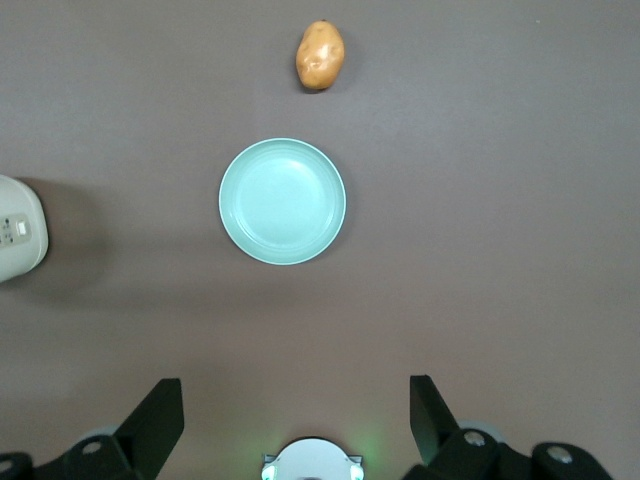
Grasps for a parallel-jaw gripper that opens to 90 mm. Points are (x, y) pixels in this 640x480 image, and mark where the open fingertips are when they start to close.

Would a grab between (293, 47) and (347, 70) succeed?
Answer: Yes

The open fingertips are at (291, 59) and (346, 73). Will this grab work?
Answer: Yes

